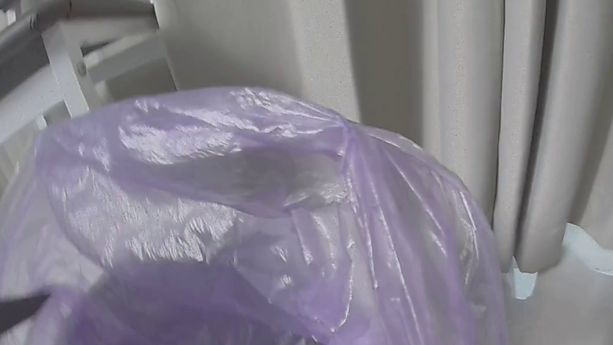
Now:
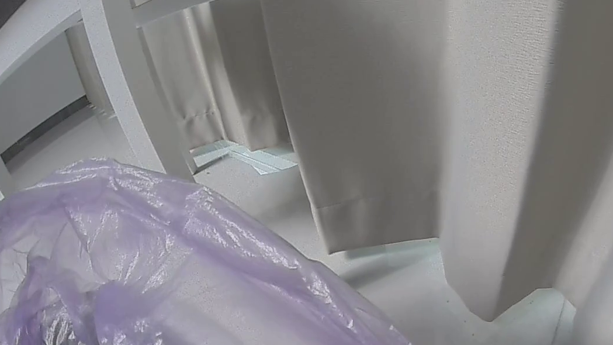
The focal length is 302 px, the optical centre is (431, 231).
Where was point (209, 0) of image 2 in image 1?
[108, 77]
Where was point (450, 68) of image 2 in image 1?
[308, 93]
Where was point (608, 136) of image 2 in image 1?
[411, 108]
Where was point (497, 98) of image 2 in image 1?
[337, 105]
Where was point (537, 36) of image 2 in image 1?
[345, 67]
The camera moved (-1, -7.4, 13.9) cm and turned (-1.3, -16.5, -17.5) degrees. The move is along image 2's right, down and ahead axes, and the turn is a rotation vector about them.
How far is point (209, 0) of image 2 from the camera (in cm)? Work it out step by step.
Same point in image 1: (108, 77)
Lens distortion: too large to triangulate
Estimated depth ≈ 34.1 cm
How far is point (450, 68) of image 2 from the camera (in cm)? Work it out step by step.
Same point in image 1: (308, 93)
Lens distortion: too large to triangulate
Estimated depth ≈ 24.7 cm
